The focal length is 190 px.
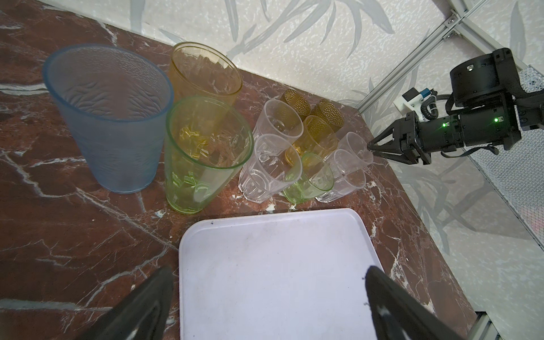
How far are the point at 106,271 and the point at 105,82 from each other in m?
0.182

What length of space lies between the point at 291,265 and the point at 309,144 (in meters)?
0.202

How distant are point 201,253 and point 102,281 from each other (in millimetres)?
99

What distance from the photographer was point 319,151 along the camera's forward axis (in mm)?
366

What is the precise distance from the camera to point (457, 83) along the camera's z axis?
0.316 m

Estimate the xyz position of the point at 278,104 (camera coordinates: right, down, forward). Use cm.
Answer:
(1.6, -11.6, 36.7)

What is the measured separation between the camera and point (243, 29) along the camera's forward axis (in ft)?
1.552

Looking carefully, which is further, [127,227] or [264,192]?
[264,192]

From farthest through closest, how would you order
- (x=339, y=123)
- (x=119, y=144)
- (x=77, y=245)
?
(x=339, y=123), (x=77, y=245), (x=119, y=144)

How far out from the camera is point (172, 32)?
0.433 metres

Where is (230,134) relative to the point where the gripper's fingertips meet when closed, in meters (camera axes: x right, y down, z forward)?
(-0.047, -0.088, 0.130)

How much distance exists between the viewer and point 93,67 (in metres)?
0.172

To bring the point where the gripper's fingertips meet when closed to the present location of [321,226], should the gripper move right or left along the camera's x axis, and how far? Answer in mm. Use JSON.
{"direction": "right", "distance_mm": 102}

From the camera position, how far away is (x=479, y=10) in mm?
556

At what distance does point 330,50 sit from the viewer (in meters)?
0.591

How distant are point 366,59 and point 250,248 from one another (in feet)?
2.282

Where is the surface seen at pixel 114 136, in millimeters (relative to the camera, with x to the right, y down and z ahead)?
(-124, -24, 152)

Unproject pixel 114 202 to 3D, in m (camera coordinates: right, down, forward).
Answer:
(-0.191, 0.039, 0.233)

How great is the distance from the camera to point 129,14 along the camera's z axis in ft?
1.271

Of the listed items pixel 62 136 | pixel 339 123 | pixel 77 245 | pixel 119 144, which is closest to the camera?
pixel 119 144

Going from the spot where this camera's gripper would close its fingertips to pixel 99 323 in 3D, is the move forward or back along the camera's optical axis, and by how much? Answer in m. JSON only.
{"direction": "back", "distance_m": 0.034}

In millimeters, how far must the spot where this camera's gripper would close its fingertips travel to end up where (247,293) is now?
195

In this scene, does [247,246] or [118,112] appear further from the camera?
[247,246]

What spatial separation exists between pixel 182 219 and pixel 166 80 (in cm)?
16.6

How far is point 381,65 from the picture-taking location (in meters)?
0.695

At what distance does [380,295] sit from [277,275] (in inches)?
9.05

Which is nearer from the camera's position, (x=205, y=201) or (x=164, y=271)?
(x=164, y=271)
